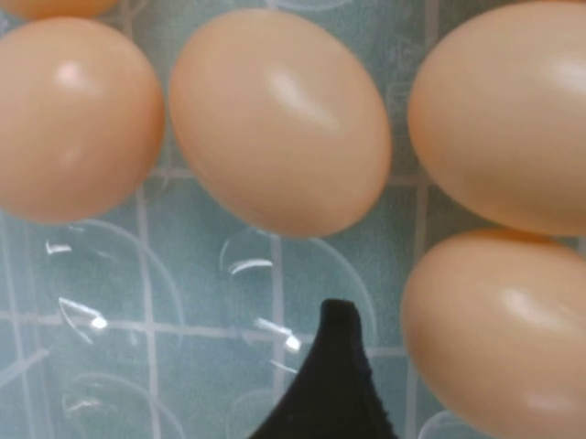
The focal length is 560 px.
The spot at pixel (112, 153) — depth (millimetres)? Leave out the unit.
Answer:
132
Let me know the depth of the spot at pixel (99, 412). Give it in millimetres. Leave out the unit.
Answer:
193
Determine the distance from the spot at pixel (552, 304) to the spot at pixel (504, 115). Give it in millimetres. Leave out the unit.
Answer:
39
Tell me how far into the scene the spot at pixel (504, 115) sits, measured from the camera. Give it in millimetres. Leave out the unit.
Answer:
104
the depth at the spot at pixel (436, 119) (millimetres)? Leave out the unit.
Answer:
110
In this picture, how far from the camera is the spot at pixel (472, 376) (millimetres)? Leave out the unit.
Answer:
117
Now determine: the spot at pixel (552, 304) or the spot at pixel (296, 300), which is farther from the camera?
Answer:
spot at pixel (296, 300)
